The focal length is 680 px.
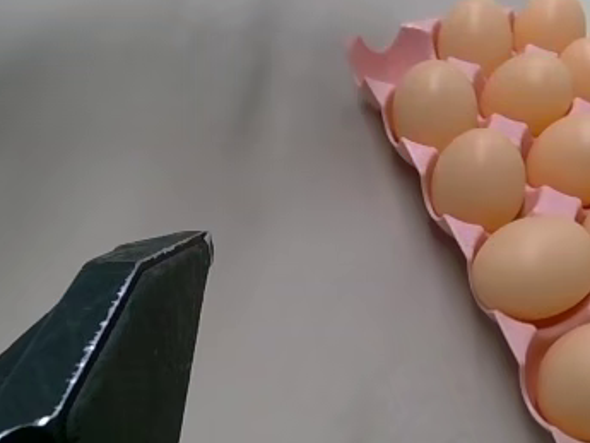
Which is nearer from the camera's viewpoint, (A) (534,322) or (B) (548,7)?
(A) (534,322)

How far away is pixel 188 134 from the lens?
0.335 m

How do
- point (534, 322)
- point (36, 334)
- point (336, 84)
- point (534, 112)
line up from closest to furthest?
1. point (36, 334)
2. point (534, 322)
3. point (534, 112)
4. point (336, 84)

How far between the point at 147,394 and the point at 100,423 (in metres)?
0.012

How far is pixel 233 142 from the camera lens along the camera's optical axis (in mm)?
333

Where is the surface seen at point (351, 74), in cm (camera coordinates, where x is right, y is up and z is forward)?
(3.2, 8.1, 37.1)

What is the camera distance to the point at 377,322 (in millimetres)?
274

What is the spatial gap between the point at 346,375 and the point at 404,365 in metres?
0.024

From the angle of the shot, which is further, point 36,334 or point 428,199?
point 428,199

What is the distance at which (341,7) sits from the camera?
1.339 ft

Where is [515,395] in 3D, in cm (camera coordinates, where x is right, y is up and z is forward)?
(8.6, -6.8, 25.5)

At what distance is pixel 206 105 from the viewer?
0.348m

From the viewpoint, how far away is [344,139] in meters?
0.339

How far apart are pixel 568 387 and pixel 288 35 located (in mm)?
254

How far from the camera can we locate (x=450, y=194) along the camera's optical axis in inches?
10.69

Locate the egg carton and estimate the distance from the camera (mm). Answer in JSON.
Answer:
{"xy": [407, 149], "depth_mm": 294}

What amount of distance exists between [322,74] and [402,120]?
8.4 centimetres

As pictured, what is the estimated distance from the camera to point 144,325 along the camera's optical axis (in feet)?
0.245
